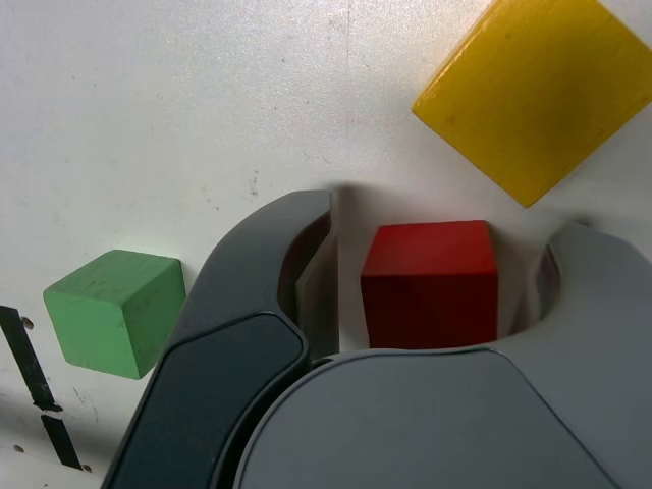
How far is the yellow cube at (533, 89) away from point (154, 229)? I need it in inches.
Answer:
6.2
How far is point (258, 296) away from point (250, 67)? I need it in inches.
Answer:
3.6
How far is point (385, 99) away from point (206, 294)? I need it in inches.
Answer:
3.4
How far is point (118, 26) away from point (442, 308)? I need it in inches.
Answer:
5.8
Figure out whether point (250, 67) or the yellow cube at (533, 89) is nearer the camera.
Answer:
yellow cube at (533, 89)
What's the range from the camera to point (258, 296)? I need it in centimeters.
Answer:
7.9
